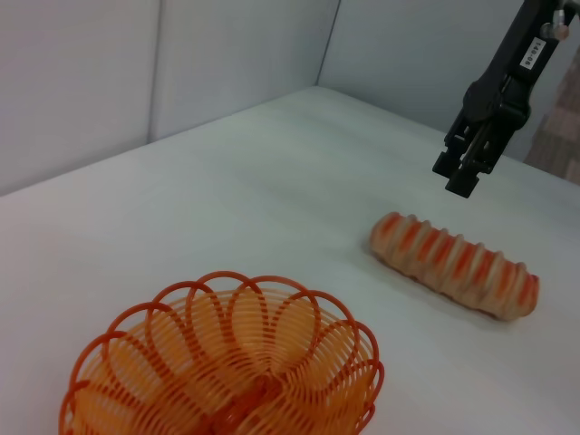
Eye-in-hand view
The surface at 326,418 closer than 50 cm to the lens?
Yes.

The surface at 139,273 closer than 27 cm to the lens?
No.

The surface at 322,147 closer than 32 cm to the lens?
No.

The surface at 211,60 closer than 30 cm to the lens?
No.

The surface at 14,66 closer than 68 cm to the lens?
Yes.

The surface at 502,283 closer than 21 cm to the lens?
No.

